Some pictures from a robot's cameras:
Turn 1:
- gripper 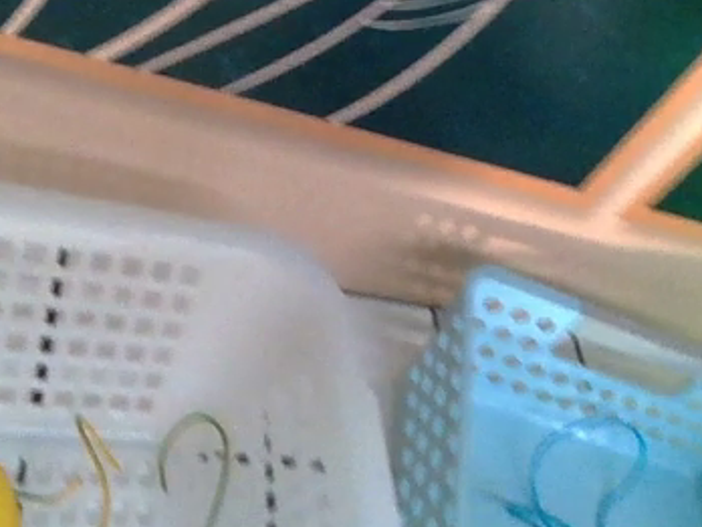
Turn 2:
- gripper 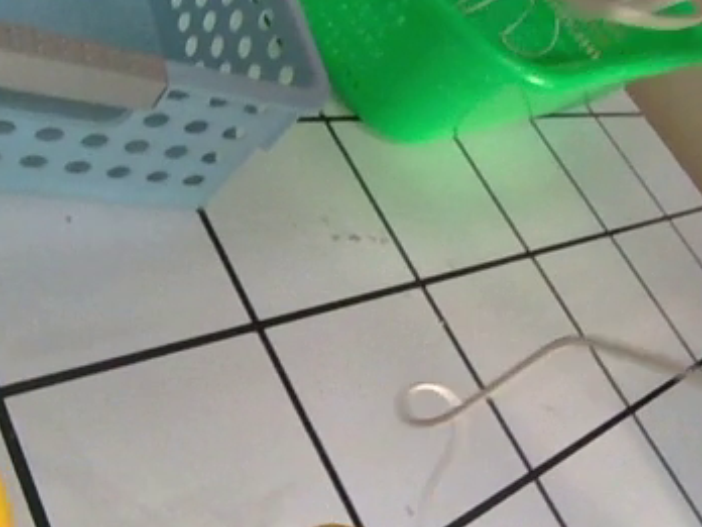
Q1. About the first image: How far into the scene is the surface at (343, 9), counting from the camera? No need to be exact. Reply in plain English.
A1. The surface at (343, 9) has a depth from the camera of 29 centimetres.

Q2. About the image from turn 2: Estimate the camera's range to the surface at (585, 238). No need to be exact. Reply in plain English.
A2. Seen from the camera, the surface at (585, 238) lies at a depth of 50 centimetres.

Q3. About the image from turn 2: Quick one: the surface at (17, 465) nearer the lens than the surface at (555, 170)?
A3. Yes

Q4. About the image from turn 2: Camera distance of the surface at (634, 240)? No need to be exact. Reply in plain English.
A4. The distance from the camera to the surface at (634, 240) is 54 centimetres.

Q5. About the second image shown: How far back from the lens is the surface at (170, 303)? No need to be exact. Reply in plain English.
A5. The surface at (170, 303) is at a depth of 29 centimetres.

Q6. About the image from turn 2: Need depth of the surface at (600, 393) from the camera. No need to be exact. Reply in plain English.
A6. The range from the camera to the surface at (600, 393) is 42 centimetres.

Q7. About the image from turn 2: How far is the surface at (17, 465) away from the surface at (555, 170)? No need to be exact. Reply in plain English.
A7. The surface at (17, 465) and the surface at (555, 170) are 39 centimetres apart.

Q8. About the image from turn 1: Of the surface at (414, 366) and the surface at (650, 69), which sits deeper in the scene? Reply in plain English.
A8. Of the surface at (414, 366) and the surface at (650, 69), the one sitting further away is the surface at (414, 366).

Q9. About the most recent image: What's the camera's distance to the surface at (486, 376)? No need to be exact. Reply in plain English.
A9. From where the picture was taken, the surface at (486, 376) is about 37 centimetres away.

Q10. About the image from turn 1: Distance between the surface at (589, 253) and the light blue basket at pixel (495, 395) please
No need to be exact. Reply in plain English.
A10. The distance of the surface at (589, 253) from the light blue basket at pixel (495, 395) is about 9 centimetres.

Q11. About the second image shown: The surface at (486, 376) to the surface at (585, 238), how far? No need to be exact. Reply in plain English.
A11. The distance from the surface at (486, 376) to the surface at (585, 238) is 17 centimetres.

